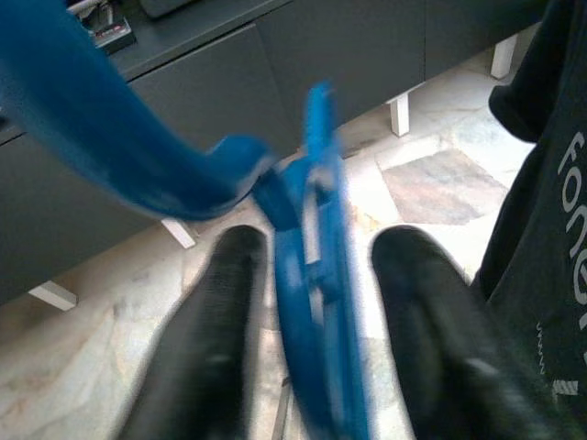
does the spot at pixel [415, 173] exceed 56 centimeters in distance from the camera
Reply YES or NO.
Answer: YES.
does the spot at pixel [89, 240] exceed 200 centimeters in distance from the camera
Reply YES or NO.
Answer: NO.
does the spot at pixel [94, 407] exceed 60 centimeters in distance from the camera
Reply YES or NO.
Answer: YES.
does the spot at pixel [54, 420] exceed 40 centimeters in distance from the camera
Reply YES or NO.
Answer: YES.
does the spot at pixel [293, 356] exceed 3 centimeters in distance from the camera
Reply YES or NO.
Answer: YES.
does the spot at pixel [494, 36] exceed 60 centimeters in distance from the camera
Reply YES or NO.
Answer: YES.
